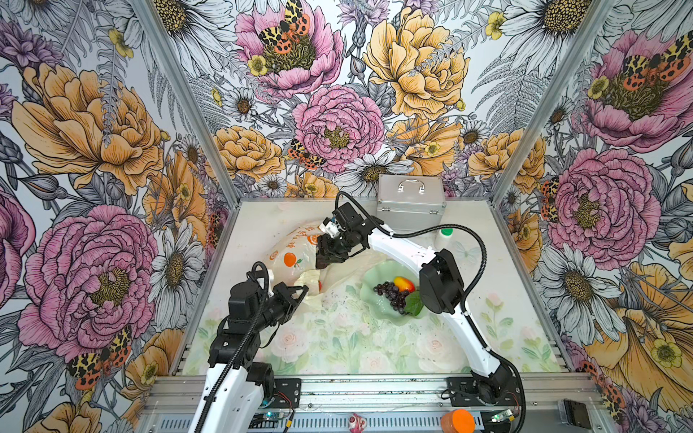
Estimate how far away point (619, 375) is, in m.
0.703
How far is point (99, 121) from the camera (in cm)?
61.2
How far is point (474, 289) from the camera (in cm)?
59.5
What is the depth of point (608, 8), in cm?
72.7
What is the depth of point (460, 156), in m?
1.122
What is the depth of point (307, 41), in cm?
81.8
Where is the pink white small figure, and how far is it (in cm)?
(357, 424), 66.7 cm
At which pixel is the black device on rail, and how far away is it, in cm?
(572, 412), 70.5 cm
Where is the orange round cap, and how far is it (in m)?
(453, 421), 0.626 m
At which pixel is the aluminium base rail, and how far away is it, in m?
(327, 403), 0.742 m
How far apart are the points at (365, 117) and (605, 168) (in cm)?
73.1
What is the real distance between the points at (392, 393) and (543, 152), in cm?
95.3
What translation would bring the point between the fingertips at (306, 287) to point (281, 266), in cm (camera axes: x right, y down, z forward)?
-8.5, -5.2, 5.7
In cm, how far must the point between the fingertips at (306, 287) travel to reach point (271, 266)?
13.6
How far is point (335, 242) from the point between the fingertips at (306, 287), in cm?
16.3
